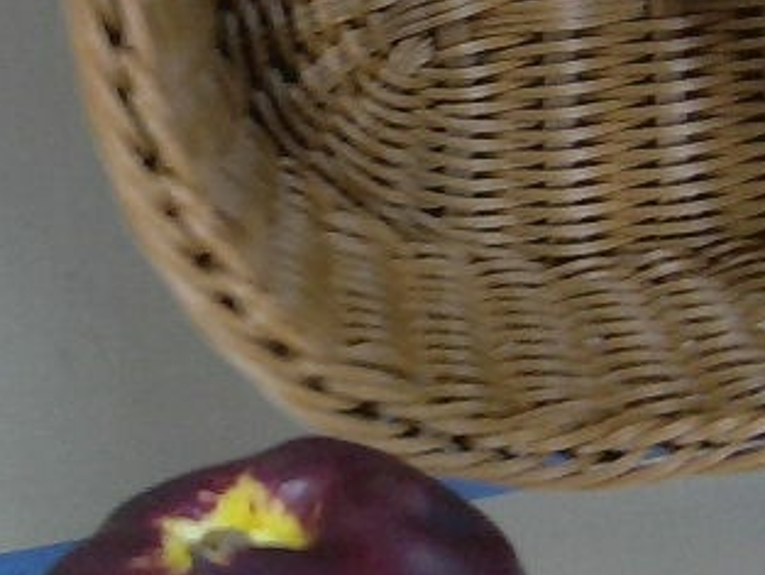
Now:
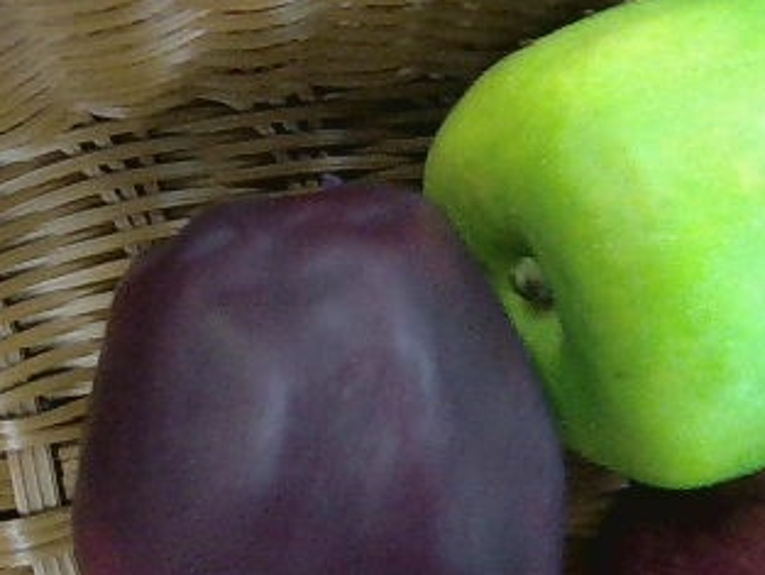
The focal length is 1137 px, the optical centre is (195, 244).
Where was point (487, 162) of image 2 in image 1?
out of view
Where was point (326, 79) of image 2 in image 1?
out of view
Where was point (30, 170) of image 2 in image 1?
out of view
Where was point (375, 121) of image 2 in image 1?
out of view
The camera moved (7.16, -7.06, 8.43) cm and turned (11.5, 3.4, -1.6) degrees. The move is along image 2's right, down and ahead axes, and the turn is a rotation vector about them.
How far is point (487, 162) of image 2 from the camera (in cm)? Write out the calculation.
Match in image 1: out of view, so can't triangulate
Depth by eye ~ 18.7 cm
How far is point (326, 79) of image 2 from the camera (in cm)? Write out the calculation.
Match in image 1: out of view, so can't triangulate
Depth by eye ~ 22.3 cm
